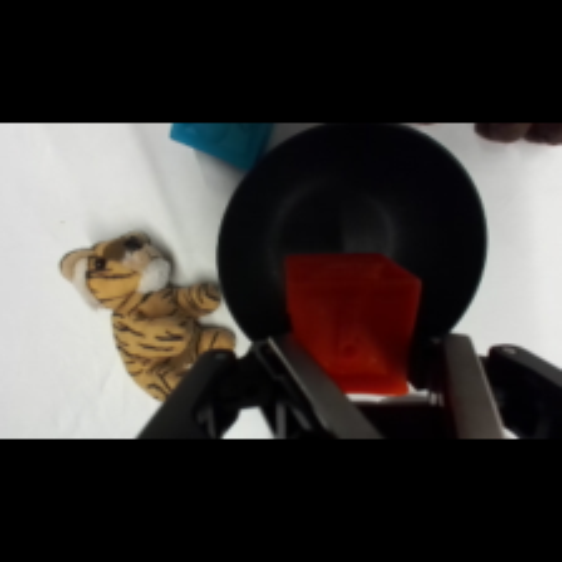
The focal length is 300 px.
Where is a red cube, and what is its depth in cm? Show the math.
Position in the image: (352, 317)
Endpoints: (292, 324), (412, 324)
Span in pixels = 412 - 292 = 120 px
Actual span ≈ 5.0 cm
Depth = focal length * actual span / span in pixels = 300 * 5.0 / 120 = 12.5 cm
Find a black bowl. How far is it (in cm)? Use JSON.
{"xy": [352, 201], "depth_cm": 24.5}
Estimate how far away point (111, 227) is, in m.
0.259
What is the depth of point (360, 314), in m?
0.127
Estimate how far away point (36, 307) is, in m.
0.284
